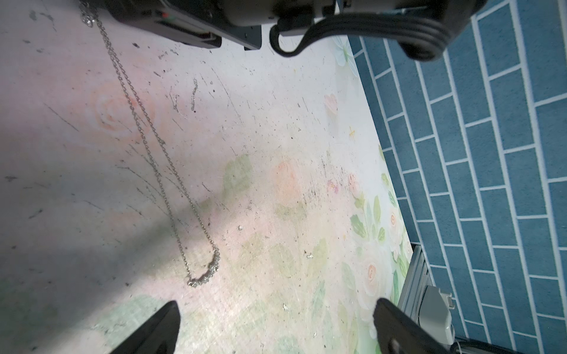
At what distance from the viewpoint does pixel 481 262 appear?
0.441m

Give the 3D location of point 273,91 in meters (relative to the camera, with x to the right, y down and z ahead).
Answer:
(-0.004, -0.106, 0.227)

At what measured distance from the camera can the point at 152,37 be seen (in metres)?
0.147

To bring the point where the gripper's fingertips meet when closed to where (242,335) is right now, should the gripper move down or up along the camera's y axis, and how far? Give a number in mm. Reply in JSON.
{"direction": "down", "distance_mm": 62}

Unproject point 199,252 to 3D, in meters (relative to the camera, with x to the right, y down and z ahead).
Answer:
(-0.058, 0.044, 0.150)

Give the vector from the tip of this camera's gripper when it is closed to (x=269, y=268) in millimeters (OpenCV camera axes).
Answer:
(-7, 20, 95)

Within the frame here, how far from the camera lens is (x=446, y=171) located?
41.9 cm

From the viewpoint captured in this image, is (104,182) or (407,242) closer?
(104,182)

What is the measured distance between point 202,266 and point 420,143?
48.4cm

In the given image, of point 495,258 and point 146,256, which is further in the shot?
point 495,258

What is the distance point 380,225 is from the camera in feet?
1.220

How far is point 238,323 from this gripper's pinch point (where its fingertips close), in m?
0.090

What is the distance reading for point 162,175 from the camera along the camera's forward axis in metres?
0.140

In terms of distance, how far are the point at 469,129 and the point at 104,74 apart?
0.532 m

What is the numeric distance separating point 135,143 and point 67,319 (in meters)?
0.097

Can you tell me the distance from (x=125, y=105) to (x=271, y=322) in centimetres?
19.9

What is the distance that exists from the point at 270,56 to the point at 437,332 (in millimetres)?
550

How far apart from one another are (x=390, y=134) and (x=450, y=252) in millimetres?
301

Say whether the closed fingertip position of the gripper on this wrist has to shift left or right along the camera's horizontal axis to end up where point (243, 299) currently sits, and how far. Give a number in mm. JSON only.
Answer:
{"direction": "left", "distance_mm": 28}

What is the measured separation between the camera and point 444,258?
489 mm

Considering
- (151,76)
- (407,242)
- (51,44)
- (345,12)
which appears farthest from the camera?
(407,242)

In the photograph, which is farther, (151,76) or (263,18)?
(151,76)

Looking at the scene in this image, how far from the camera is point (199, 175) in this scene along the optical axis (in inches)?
6.19

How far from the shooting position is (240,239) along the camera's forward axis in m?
0.174

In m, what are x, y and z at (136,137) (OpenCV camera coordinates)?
(-0.094, -0.033, 0.133)

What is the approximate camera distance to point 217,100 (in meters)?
0.177

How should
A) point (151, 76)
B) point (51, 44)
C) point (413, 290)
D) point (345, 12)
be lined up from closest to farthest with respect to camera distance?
point (345, 12), point (51, 44), point (151, 76), point (413, 290)
